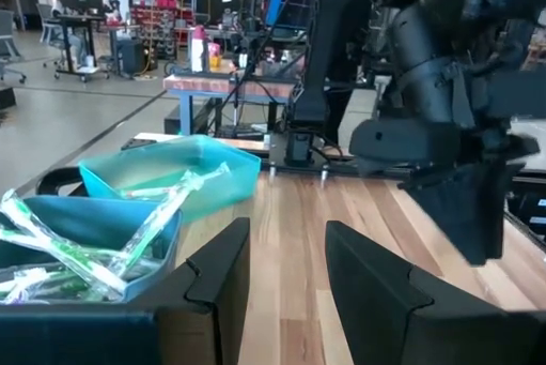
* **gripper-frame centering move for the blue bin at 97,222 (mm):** 212 to the left / 141 down
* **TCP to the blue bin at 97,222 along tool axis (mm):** 291
